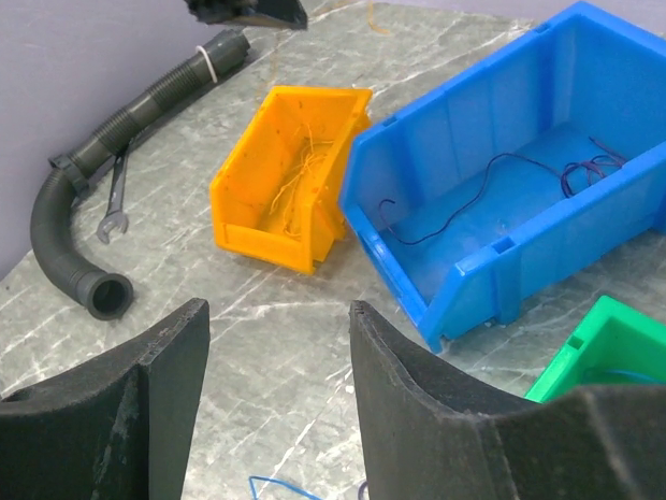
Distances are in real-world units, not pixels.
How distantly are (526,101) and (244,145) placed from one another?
263 mm

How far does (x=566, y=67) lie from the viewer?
1.305 ft

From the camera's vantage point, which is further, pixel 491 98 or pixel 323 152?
pixel 323 152

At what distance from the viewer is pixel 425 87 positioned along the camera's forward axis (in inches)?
21.21

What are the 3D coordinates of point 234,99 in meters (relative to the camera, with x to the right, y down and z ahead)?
(-0.141, -0.215, 0.655)

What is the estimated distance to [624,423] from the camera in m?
0.033

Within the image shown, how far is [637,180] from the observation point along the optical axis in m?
0.284

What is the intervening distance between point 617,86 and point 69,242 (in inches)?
23.80

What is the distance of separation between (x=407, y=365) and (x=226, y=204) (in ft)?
1.306

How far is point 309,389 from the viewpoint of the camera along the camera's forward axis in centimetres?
39.5

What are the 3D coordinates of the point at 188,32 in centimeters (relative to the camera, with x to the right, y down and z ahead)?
(-23.5, -35.2, 73.5)

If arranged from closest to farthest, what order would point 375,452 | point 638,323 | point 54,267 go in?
point 375,452
point 638,323
point 54,267

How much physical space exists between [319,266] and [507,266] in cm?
20.0

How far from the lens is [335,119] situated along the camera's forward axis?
494 mm

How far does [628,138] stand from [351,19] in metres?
0.416

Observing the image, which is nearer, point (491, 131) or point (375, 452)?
point (375, 452)

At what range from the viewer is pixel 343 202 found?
0.405 meters

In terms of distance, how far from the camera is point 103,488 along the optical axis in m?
0.065

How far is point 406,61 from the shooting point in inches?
22.61

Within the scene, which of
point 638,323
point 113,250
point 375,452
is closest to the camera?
point 375,452

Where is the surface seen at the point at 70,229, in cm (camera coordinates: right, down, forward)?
(-36.8, -2.9, 62.3)

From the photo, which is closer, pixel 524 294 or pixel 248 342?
pixel 524 294

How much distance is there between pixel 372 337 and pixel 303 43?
25.55 inches
